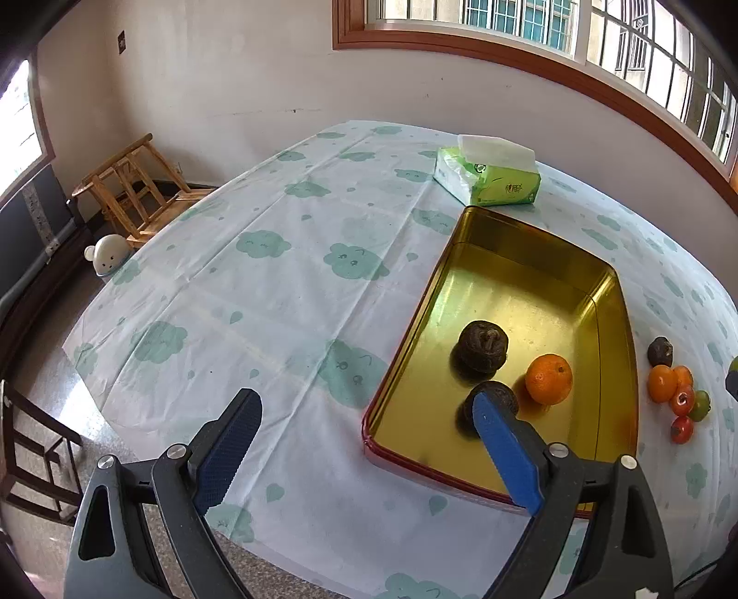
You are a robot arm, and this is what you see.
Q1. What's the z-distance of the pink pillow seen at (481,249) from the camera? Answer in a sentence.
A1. This image doesn't seem to have a pink pillow in it.

Q2. Find an orange. Give the pixel, then the depth in millimeters.
A2. (549,378), 164 mm

Q3. What is the depth value of the spot at (594,343)? Answer in a sentence.
A3. It's about 210 mm away.

